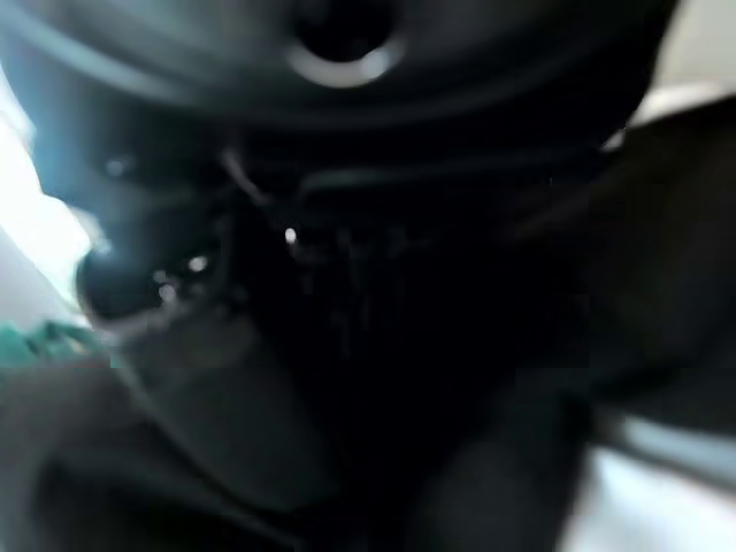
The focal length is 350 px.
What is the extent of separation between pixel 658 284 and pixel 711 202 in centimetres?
2.5

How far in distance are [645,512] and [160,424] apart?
9.4 centimetres

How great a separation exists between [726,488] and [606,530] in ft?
0.073

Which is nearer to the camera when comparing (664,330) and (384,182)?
(384,182)

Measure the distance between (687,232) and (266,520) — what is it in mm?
118

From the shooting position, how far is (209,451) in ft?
0.229

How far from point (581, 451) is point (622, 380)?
0.018m

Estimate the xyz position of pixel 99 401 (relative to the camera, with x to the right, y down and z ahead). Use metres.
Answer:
(-0.058, 0.025, 0.076)

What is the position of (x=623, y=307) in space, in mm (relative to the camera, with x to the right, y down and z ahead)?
(60, 5, 81)

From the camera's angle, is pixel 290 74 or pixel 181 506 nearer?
pixel 290 74

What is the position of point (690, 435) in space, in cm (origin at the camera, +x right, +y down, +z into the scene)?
(6.3, 2.9, 6.7)

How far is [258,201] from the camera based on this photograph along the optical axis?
6.1cm

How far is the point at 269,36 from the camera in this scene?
0.137 feet

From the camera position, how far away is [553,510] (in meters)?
0.070

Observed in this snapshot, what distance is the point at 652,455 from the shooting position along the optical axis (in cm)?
6.7

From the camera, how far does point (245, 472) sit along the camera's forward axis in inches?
2.92

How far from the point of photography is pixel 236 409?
0.066m

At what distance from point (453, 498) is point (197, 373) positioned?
59 mm

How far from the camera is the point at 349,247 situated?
0.066 meters

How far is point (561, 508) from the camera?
0.070 metres

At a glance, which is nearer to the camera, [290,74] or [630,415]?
[290,74]
